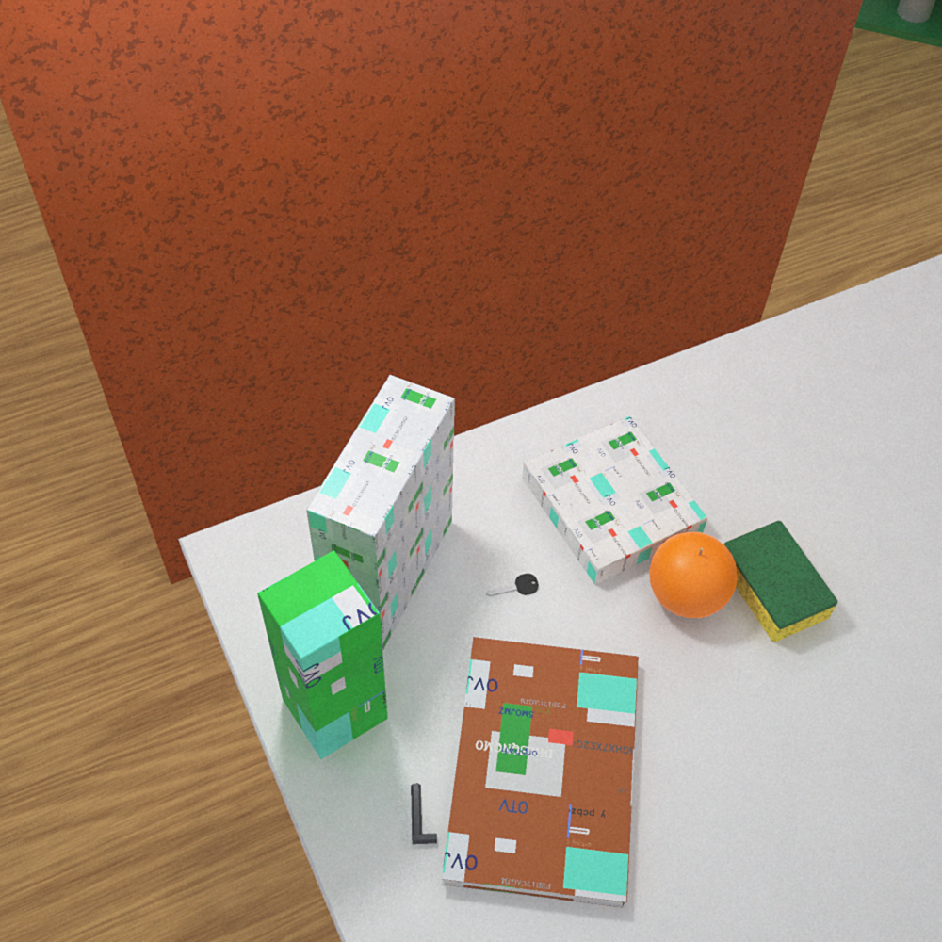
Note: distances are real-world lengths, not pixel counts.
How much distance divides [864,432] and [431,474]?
19.95 inches

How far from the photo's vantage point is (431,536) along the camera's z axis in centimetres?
119.6

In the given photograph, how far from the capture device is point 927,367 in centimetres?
138.7

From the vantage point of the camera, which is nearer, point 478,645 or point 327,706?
point 327,706

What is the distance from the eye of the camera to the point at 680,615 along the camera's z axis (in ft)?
3.860

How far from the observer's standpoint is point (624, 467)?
1.264 m

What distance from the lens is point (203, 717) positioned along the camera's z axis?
1.803 metres

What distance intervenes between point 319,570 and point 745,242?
114.3 cm

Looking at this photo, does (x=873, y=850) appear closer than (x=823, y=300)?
Yes

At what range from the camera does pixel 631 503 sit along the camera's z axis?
124.0 centimetres

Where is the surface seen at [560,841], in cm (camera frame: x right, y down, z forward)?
(7.5, 31.3, 105.9)

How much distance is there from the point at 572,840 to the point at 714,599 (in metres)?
0.256

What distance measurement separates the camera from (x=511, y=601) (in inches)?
47.57

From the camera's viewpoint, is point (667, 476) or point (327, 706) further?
point (667, 476)

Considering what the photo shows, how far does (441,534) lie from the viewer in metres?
1.231

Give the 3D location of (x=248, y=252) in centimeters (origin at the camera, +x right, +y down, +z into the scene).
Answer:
(-26.0, -25.4, 146.2)

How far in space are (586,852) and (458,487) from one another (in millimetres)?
395
